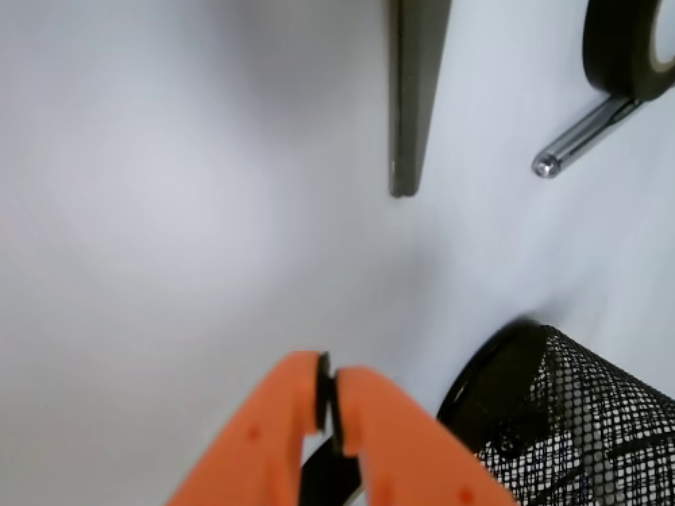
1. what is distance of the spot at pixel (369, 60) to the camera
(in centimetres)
9.2 cm.
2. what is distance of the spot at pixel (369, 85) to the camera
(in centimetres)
9.5 cm.
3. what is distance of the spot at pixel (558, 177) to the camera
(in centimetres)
16.9 cm.
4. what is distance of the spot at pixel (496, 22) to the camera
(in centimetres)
11.0 cm.
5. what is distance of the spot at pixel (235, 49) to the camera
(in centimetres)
7.6 cm.
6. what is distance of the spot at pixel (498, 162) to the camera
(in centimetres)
13.9 cm.
